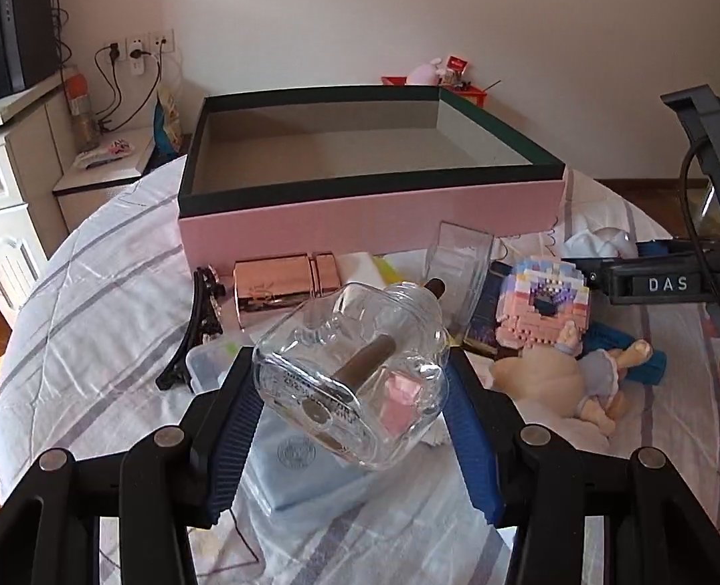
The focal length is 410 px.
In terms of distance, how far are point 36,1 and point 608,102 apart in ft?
8.053

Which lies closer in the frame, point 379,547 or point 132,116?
point 379,547

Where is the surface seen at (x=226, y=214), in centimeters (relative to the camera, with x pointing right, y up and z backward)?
(-7.9, 4.5, -23.2)

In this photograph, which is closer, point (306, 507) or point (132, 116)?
point (306, 507)

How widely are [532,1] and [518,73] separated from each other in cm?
33.7

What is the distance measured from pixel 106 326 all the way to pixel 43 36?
49.55 inches

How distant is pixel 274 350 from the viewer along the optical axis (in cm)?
12.3

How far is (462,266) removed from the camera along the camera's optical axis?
0.209 metres

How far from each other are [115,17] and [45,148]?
1.676 feet

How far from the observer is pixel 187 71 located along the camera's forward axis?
1.157 meters

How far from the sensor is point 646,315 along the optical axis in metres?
0.238

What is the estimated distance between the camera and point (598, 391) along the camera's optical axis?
0.176 meters

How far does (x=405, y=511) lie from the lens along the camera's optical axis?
15.0 cm

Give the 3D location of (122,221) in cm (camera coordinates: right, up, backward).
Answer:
(-19.6, 5.5, -29.7)

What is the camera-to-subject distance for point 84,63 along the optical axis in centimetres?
99.9

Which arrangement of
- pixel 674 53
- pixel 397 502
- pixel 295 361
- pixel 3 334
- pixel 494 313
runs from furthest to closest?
pixel 674 53, pixel 3 334, pixel 494 313, pixel 397 502, pixel 295 361

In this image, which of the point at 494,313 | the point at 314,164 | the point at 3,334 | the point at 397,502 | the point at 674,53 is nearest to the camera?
the point at 397,502

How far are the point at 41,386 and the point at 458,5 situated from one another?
1.639 metres

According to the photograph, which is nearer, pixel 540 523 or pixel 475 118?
pixel 540 523

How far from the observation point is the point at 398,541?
0.140 meters

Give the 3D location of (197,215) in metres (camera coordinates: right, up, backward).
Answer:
(-0.096, 0.044, -0.229)

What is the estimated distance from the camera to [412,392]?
11.7 centimetres

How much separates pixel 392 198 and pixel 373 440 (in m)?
0.179
